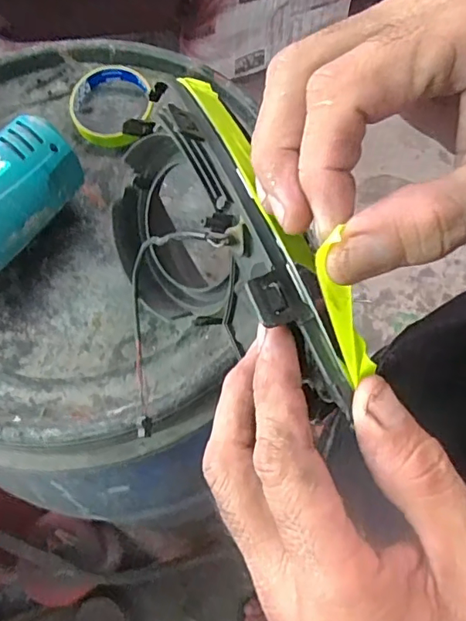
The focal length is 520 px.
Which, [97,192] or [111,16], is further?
[111,16]

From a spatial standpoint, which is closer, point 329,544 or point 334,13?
point 329,544

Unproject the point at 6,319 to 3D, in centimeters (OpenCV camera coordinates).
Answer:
(-18.9, 0.8, 42.3)

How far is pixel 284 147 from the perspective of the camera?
0.174 metres

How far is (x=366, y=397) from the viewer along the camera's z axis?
0.592 ft

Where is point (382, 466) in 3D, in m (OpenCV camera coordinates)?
(0.049, 0.051, 0.179)

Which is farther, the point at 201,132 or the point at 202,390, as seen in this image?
the point at 202,390

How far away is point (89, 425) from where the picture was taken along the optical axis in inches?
14.37

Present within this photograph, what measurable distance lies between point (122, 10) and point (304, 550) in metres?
1.459

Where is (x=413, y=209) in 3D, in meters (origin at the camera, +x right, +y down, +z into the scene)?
(0.055, -0.031, 0.160)

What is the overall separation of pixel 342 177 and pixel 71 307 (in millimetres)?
321

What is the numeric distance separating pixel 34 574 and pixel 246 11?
4.686ft

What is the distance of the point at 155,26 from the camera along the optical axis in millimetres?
1372

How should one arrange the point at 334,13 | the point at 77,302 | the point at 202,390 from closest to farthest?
the point at 202,390
the point at 77,302
the point at 334,13

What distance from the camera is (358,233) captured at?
0.540 feet

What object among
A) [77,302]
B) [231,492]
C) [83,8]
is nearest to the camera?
[231,492]

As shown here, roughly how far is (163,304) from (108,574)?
0.598 metres

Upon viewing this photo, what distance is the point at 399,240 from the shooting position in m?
0.164

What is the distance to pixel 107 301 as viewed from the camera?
44.0cm

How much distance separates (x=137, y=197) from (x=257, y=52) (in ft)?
4.595

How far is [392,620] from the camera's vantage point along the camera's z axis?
15.9 cm

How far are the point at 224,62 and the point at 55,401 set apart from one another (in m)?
1.419

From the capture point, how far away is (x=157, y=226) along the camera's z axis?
14.25 inches
